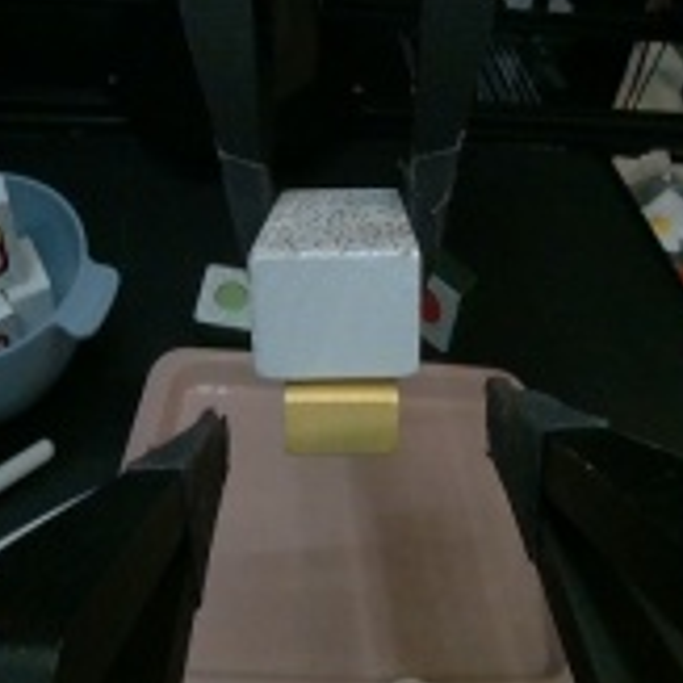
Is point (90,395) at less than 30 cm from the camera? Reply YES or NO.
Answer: NO
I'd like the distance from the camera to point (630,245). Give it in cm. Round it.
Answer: 51 cm
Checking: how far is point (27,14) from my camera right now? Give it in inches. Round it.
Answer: 25 in
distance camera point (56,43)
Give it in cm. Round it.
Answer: 60 cm
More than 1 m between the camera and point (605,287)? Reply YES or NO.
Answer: NO
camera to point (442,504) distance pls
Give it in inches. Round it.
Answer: 14 in
